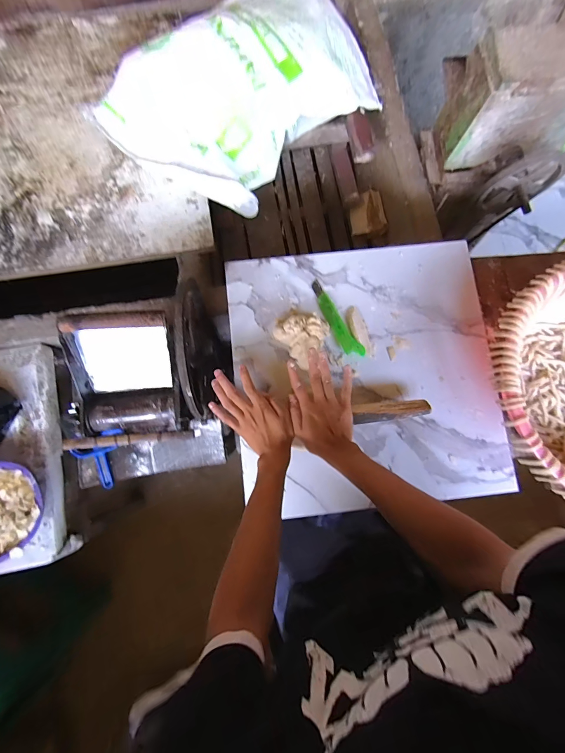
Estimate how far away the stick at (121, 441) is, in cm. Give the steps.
Edge pixels: (62, 444), (195, 435)
Actual span parallel to the image plane ≈ 24.3 cm
Span in pixels = √((195 - 62)² + (444 - 435)²) = 133 px
Focal length ≈ 330 px
Depth = focal length · actual span / span in pixels = 330 · 24.3 / 133 = 60.3 cm
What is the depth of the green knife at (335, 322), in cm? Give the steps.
Edge pixels: (312, 282), (363, 356)
Actual span parallel to the image plane ≈ 17.3 cm
Span in pixels = √((363 - 312)² + (356 - 282)²) = 90 px
Depth = focal length · actual span / span in pixels = 330 · 17.3 / 90 = 63.4 cm
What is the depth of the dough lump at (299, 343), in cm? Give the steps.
Edge pixels: (288, 312), (321, 349)
Actual span parallel to the image plane ≈ 9.3 cm
Span in pixels = √((321 - 288)² + (349 - 312)²) = 50 px
Depth = focal length · actual span / span in pixels = 330 · 9.3 / 50 = 61.4 cm
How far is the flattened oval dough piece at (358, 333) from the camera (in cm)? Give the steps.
Edge pixels: (349, 307), (370, 354)
Actual span parallel to the image plane ≈ 9.9 cm
Span in pixels = √((370 - 349)² + (354 - 307)²) = 51 px
Depth = focal length · actual span / span in pixels = 330 · 9.9 / 51 = 64.1 cm
